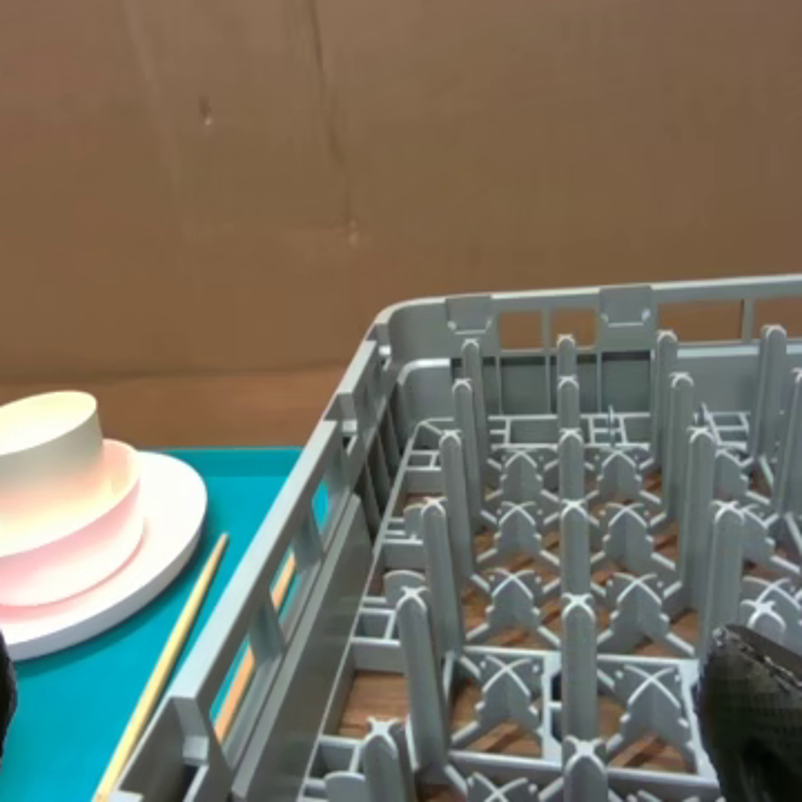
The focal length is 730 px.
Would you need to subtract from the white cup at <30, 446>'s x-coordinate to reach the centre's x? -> no
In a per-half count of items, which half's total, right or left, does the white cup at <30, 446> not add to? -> right
